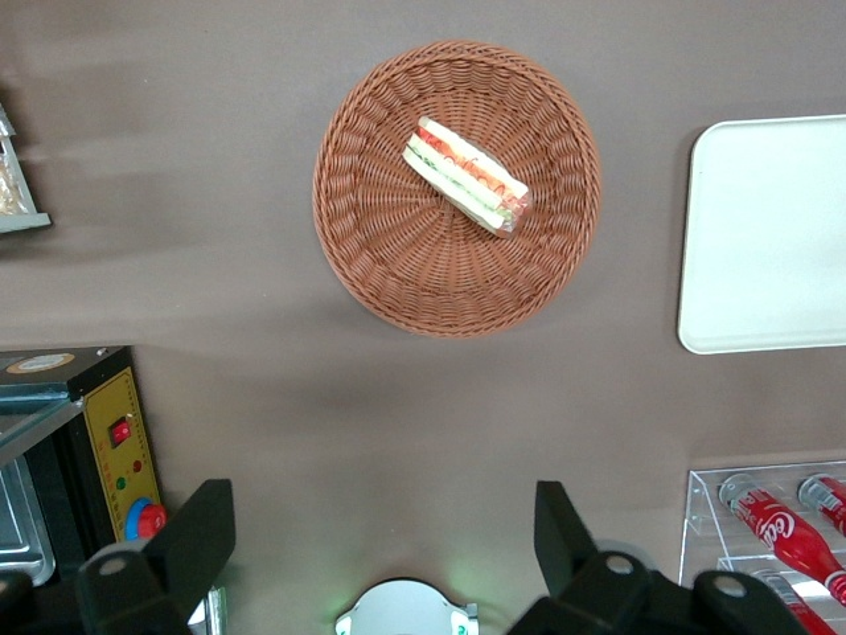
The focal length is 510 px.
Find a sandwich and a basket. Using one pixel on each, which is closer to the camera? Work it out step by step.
Sandwich: at (465, 176), depth ≈ 47.5 cm
Basket: at (398, 265), depth ≈ 58.2 cm
Comparison: 47.5 < 58.2
Answer: sandwich
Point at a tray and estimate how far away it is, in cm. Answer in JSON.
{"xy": [767, 238], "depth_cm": 59.4}
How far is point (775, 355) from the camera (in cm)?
63.5
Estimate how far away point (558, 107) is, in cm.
49.9
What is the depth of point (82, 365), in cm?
53.9
